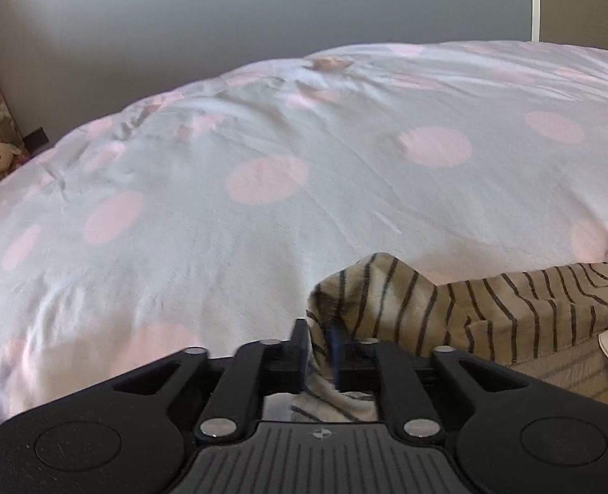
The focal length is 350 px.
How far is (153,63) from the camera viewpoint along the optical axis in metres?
1.10

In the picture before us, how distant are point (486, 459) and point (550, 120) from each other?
376mm

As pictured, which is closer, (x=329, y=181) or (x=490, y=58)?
(x=329, y=181)

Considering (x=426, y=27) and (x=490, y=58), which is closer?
(x=490, y=58)

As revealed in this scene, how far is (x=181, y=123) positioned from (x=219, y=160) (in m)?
0.15

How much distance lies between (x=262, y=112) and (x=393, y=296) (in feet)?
1.01

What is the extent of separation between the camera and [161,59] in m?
1.10

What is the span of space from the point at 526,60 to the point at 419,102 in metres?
0.30

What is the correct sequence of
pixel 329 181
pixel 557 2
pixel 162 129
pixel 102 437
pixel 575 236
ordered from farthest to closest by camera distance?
pixel 557 2 → pixel 162 129 → pixel 329 181 → pixel 575 236 → pixel 102 437

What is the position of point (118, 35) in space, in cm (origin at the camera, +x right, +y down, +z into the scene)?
(-73.1, -80.9, 99.9)

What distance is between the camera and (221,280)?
0.21 m

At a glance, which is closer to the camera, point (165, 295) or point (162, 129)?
point (165, 295)

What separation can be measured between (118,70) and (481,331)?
146.3 cm

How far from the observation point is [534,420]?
52 millimetres

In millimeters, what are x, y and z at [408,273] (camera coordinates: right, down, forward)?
(48, 13, 153)

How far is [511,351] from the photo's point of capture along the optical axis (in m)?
0.13

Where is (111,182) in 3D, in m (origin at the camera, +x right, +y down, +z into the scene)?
(-0.220, -0.072, 0.343)

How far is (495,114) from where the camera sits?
30.3 cm

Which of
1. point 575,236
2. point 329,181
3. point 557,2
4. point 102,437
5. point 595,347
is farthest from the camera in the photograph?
point 557,2

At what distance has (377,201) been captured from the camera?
238mm

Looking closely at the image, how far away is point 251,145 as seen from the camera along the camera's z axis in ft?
1.08

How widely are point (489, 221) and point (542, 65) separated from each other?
441 mm

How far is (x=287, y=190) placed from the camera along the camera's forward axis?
0.866 ft
